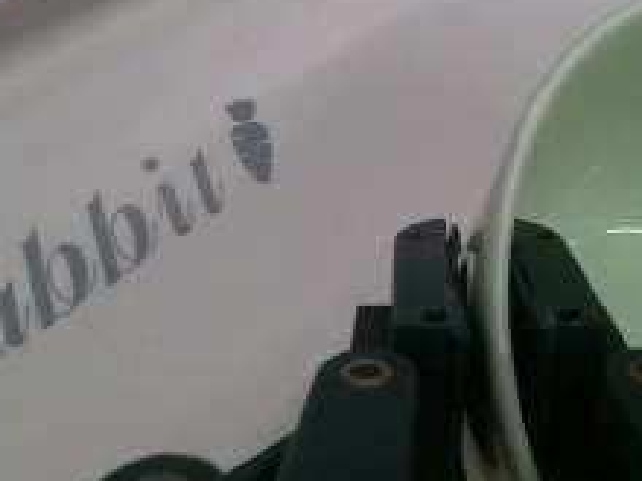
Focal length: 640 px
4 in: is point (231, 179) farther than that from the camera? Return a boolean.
true
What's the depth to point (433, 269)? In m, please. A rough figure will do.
approximately 0.09 m
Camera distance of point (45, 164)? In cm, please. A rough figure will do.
approximately 13 cm
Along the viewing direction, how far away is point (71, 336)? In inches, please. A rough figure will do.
approximately 5 in
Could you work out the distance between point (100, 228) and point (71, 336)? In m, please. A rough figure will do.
approximately 0.02 m
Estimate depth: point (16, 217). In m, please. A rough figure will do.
approximately 0.13 m
